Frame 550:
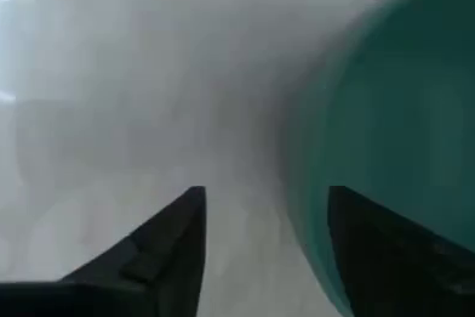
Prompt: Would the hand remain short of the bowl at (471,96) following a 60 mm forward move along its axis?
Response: Yes

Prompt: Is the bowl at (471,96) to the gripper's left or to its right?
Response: Right

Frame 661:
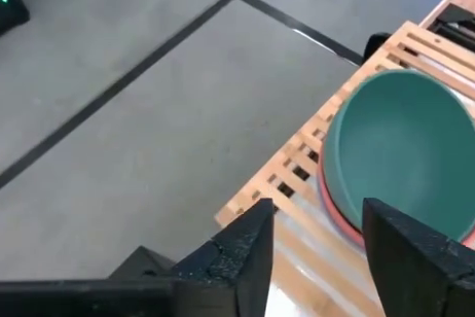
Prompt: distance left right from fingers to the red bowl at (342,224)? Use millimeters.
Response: Right by 32 mm

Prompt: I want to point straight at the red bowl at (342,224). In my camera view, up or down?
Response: Down

